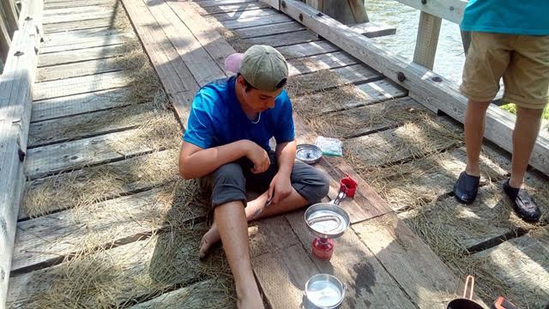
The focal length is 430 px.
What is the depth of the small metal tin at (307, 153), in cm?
250.8
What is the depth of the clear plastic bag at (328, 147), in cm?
264.6
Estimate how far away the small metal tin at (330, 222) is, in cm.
189.8
